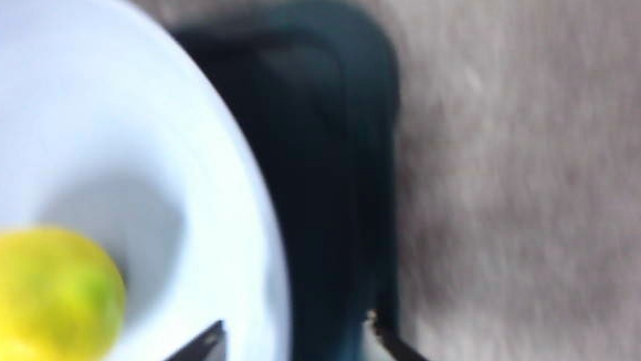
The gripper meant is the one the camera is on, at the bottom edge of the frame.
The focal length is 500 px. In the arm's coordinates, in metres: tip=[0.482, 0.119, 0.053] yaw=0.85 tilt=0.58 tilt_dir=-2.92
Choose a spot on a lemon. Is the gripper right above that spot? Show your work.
Lemon: pixel (23, 317)
Going straight down, the gripper lands at: (342, 333)
Offset right in the image ≈ -0.067 m
Offset up in the image ≈ 0.006 m
Image right, in the arm's axes = (cos(yaw), sin(yaw)) = (cos(0.85), sin(0.85)) = (0.660, 0.751)
Image up, in the arm's axes = (-sin(yaw), cos(yaw)) = (-0.751, 0.660)
Move = offset right × image right + offset up × image up = -0.067 × (0.660, 0.751) + 0.006 × (-0.751, 0.660) = (-0.049, -0.046) m
Goal = tip + move = (0.482, 0.119) + (-0.049, -0.046) = (0.433, 0.073) m
Distance to move = √((-0.049)² + (-0.046)²) = 0.067 m
Lined up (within 0.02 m)? 0.067 ≥ 0.02, so no
